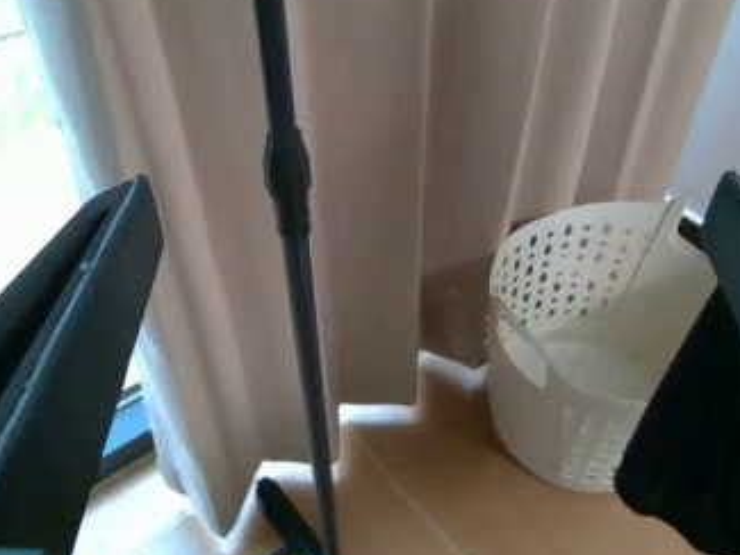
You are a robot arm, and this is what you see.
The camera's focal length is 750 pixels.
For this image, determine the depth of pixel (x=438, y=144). 1033 millimetres
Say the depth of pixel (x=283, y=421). 1148 millimetres
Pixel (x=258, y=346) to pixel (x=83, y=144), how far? 433 millimetres
